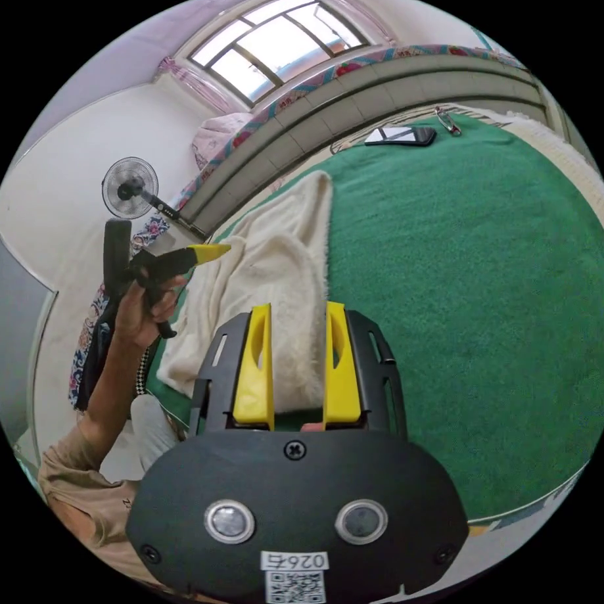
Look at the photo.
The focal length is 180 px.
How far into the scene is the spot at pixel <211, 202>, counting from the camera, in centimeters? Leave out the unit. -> 160.0
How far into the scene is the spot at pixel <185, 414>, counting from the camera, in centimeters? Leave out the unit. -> 38.0
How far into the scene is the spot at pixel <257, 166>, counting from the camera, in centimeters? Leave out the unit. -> 128.7
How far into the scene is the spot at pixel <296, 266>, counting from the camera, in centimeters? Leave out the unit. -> 32.1
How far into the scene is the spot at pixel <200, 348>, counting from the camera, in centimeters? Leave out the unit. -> 41.5
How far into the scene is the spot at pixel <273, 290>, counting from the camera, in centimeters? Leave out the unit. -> 32.9
